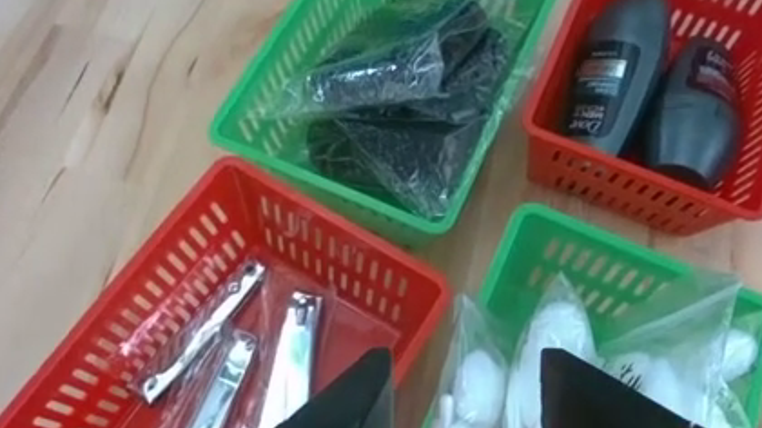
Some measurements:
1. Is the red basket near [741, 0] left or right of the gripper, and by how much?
Probably 6.4 in to the right.
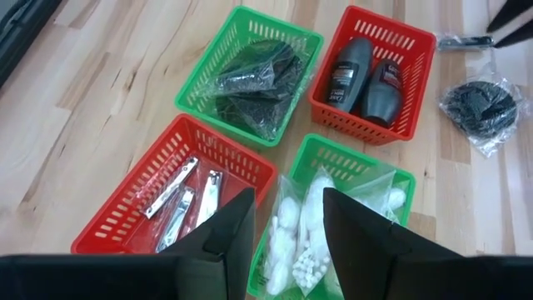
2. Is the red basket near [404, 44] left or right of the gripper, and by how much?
Probably 6.4 in to the right.
